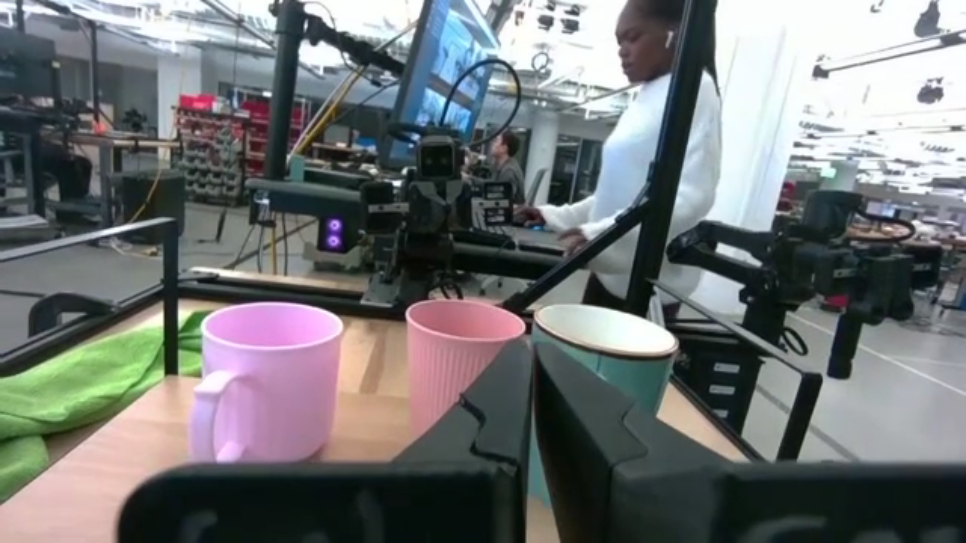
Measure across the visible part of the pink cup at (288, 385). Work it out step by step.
Physical size ≈ 8.6 cm
Edges: (205, 379), (337, 390)
Apparent size = √((337 - 205)² + (390 - 379)²) = 132 px
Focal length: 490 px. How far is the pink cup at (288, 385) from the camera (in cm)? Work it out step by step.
Depth = focal length × physical size / apparent size = 490 × 8.6 / 132 = 31.9 cm
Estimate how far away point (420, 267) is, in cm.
82.9
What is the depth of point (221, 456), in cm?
30.8
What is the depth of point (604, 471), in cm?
6.1
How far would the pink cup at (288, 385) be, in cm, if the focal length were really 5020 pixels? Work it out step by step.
Depth = focal length × physical size / apparent size = 5020 × 8.6 / 132 = 327.1 cm
